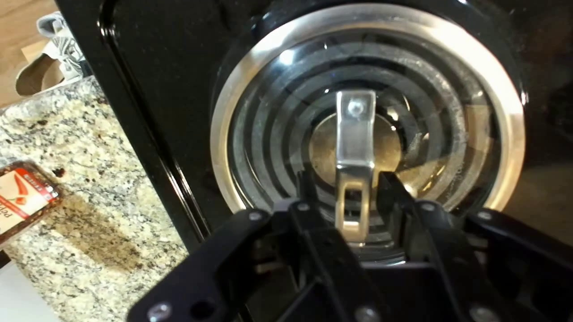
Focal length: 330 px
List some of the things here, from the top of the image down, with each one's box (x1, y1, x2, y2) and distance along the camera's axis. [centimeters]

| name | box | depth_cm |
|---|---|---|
| black electric stove | [56, 0, 573, 249] | 18.8 |
| red and white package | [0, 162, 59, 245] | 29.8 |

